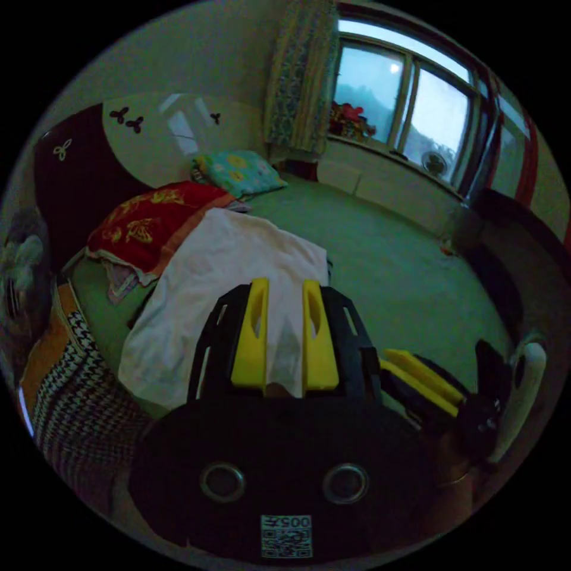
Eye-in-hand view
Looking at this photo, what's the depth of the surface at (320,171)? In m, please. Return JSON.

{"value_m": 1.88}

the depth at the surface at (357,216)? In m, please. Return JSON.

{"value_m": 1.33}

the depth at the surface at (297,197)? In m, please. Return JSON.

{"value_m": 1.36}

